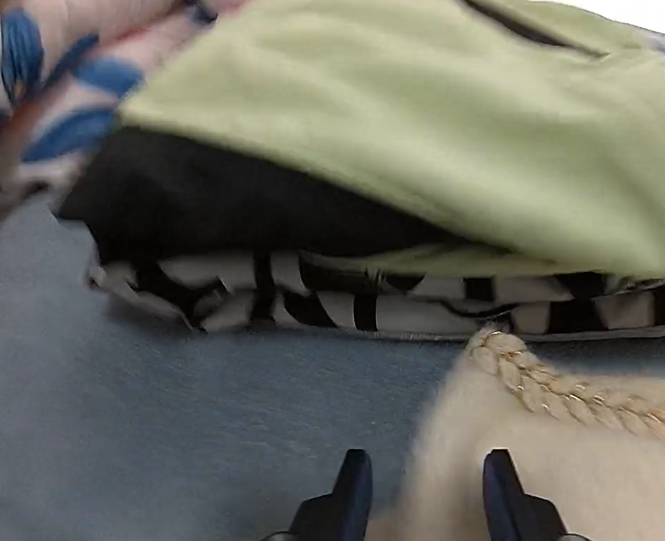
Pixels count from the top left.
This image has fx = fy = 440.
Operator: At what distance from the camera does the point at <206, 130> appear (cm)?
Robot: 13.8 centimeters.
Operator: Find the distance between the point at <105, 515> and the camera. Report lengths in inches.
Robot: 5.1 inches.
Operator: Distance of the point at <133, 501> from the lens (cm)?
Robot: 13.3 centimeters.
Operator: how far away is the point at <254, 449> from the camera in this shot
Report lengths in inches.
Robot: 5.7 inches.
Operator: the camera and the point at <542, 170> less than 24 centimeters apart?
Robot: Yes.
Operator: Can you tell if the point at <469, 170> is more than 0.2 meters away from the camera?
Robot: No.
